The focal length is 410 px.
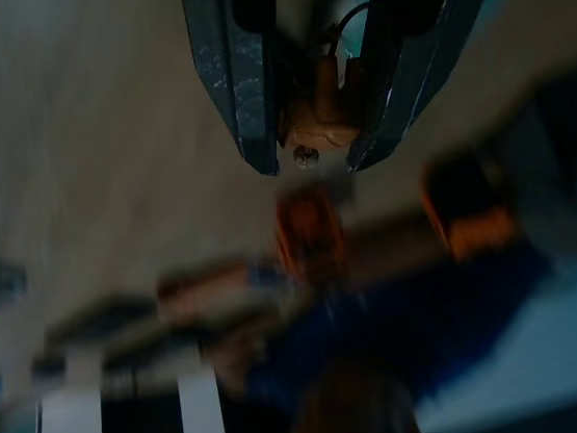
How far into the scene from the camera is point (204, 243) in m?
0.49

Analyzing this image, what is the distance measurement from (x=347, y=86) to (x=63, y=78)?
21.9cm

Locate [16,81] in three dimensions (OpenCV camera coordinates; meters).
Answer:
(-0.161, -0.080, 0.235)

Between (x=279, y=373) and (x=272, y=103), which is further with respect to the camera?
(x=279, y=373)

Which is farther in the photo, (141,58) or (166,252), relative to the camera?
(166,252)

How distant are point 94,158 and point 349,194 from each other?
0.906 feet

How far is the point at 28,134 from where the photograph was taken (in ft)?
0.90

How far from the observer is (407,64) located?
0.228 feet

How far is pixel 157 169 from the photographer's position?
0.35 m

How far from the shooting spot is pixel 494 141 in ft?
1.44

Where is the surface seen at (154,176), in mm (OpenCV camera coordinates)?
(-117, -35, 354)

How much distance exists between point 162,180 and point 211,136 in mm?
69

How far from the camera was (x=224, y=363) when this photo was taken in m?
0.89

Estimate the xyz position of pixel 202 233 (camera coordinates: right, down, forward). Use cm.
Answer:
(-9.9, 2.0, 47.0)

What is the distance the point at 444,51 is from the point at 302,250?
1.217 ft

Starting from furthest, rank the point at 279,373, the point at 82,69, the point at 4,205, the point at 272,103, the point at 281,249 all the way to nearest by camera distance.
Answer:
the point at 279,373 > the point at 281,249 > the point at 4,205 > the point at 82,69 > the point at 272,103

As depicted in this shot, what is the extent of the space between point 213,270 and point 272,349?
37.6 cm

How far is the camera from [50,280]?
48.1cm

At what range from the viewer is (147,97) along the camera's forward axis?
10.75 inches

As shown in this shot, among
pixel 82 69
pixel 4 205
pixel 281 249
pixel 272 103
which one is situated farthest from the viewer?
pixel 281 249

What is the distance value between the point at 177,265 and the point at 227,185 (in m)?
0.18

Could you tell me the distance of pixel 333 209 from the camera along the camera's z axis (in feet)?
1.44

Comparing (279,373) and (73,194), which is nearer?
(73,194)
